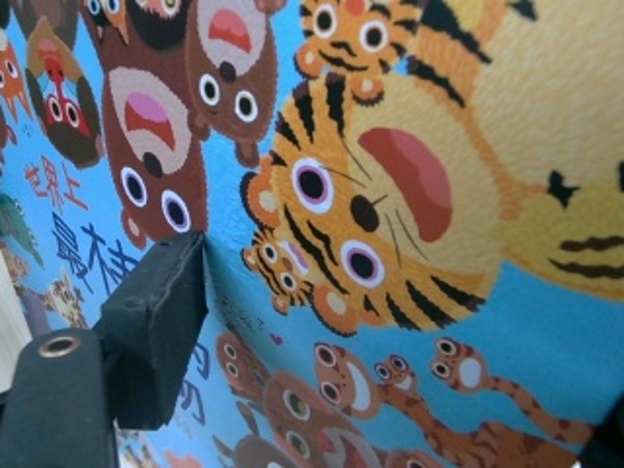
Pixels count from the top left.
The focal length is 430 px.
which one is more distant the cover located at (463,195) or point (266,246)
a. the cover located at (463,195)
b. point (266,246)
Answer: b.
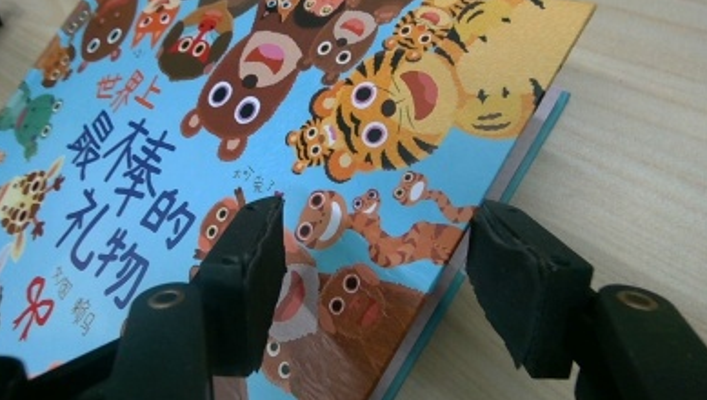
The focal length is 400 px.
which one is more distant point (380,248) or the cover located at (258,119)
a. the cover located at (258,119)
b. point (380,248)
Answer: a.
